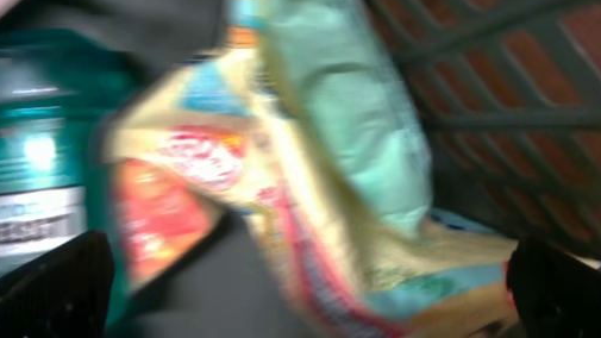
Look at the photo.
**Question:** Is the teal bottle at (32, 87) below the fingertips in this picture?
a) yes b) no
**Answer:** b

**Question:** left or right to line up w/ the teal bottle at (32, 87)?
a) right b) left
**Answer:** b

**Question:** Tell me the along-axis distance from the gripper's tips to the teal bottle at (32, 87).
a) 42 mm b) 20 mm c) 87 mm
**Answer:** c

